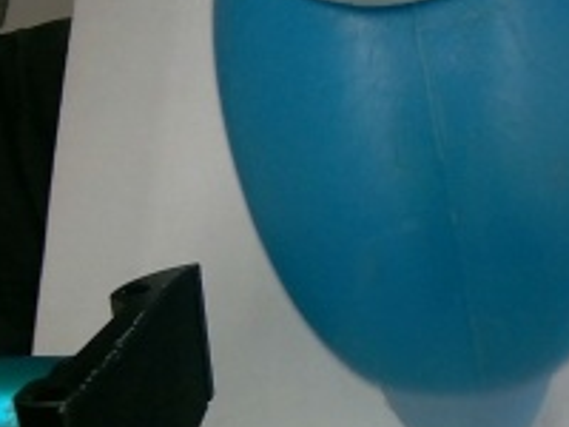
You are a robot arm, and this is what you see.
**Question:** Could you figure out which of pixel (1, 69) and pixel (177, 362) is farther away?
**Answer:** pixel (1, 69)

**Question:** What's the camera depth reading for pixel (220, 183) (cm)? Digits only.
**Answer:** 27.0

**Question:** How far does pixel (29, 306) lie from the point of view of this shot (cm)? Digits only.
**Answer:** 28.9

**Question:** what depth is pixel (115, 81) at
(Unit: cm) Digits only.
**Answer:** 31.0

